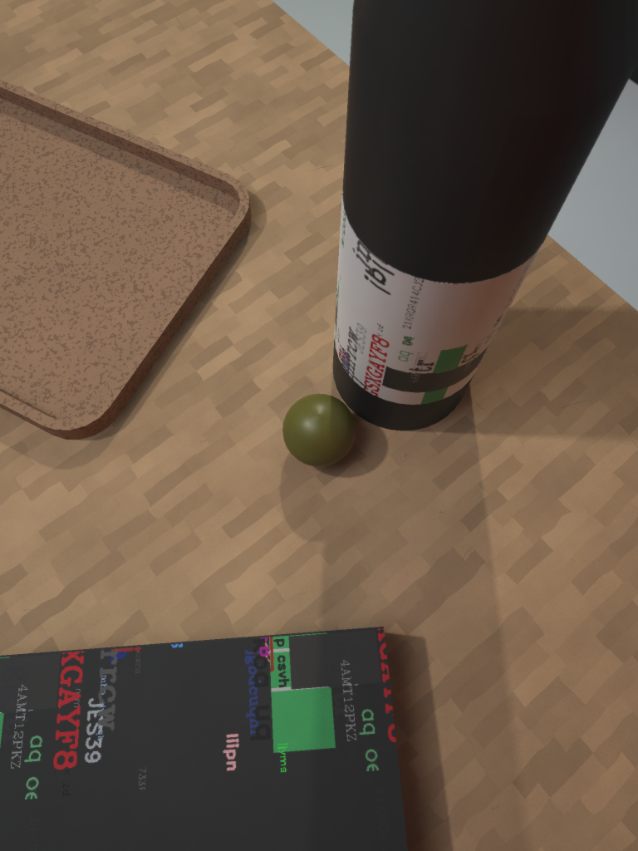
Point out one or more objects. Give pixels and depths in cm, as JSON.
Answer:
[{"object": "ball", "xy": [319, 430], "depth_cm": 34.1}]

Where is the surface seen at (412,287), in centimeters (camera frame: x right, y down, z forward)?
(3.8, -5.6, 24.9)

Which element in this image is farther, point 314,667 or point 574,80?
point 314,667

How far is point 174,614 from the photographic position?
1.126ft

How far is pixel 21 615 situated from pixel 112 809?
4.65 inches

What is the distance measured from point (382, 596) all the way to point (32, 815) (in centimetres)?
19.5

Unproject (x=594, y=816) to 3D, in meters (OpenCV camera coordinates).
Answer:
(0.137, 0.195, 0.308)

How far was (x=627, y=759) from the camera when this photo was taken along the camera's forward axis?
0.32 meters

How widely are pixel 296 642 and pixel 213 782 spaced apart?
7.1cm

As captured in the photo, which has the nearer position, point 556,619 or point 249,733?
point 249,733

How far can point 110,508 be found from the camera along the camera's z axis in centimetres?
36.6

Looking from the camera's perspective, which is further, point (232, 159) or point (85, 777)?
point (232, 159)

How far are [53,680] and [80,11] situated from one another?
0.54 meters

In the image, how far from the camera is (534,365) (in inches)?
15.90

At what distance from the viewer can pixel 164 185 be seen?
1.494ft

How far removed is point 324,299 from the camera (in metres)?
0.42

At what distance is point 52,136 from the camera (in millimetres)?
473

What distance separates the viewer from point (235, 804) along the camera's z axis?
0.913 feet
